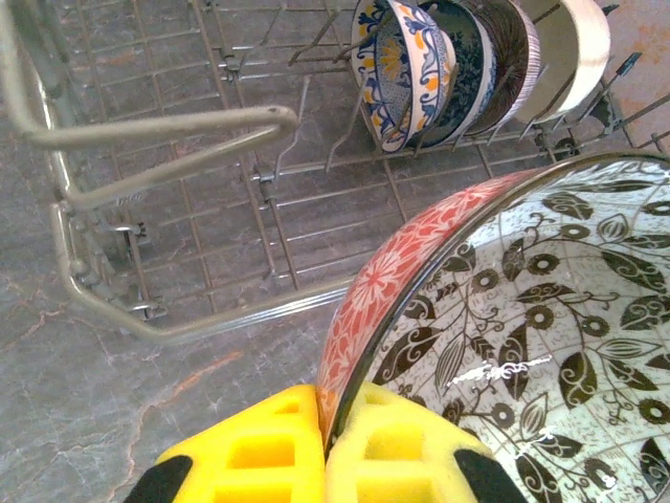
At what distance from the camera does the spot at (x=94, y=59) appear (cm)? 34.3 cm
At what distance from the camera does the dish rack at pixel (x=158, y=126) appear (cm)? 9.3 cm
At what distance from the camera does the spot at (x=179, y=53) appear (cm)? 36.8 cm
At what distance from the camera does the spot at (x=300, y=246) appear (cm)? 35.2 cm
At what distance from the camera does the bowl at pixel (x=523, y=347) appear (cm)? 13.7 cm
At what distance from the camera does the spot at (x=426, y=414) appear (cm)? 7.5 cm
